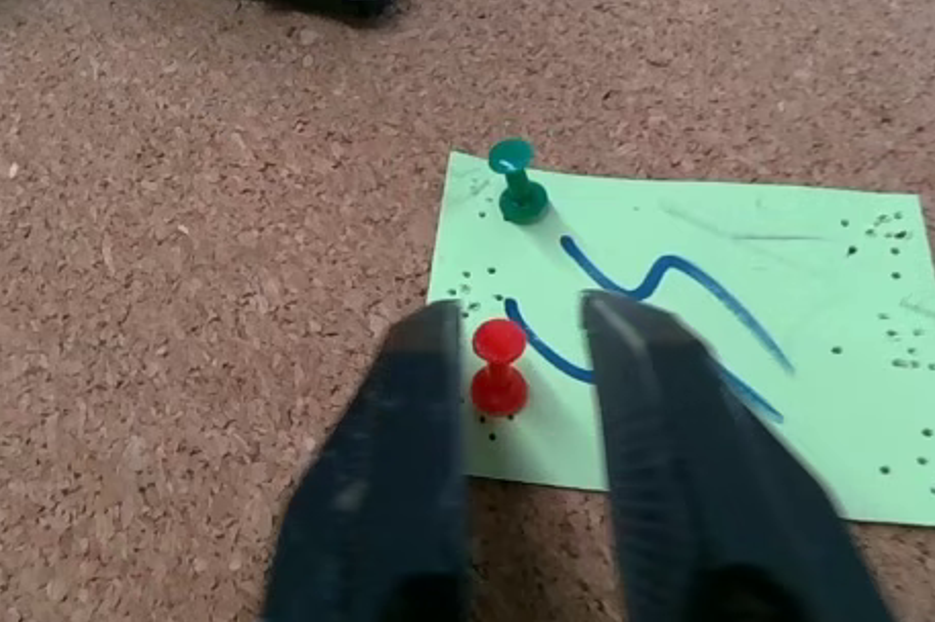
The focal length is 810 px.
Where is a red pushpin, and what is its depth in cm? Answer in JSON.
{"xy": [500, 391], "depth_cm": 11.0}
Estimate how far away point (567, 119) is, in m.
0.143
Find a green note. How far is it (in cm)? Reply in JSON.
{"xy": [809, 285], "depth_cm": 12.0}
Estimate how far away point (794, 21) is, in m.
0.155
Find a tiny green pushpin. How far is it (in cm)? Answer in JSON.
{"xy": [522, 203], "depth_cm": 12.8}
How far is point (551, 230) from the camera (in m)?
0.128
